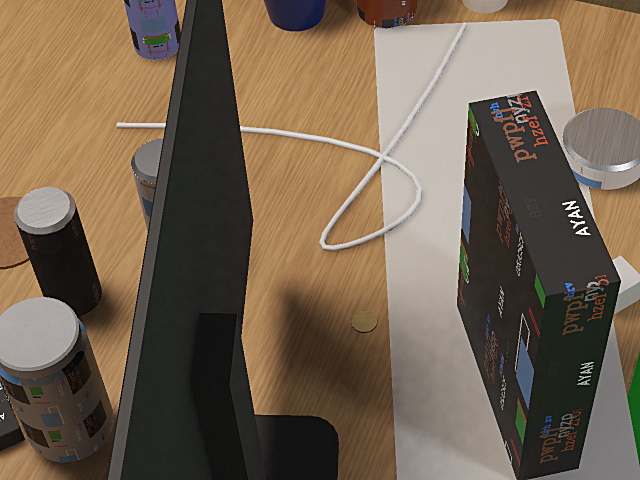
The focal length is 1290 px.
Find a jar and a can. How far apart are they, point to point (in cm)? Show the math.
Jar: pixel (54, 380), depth ≈ 100.1 cm
Can: pixel (58, 248), depth ≈ 111.0 cm
Gap in the image plane ≈ 10.4 cm
Depth gap = 111.0 − 100.1 = 10.9 cm
Total distance = √(gap in the image plane² + depth gap²) = √(10.4² + 10.9²) = 15.1 cm
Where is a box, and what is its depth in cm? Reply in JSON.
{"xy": [532, 284], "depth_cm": 88.9}
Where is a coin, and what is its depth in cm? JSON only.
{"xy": [364, 321], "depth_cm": 117.4}
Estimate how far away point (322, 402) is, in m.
1.126
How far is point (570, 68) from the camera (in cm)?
136.4
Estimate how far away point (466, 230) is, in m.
1.073
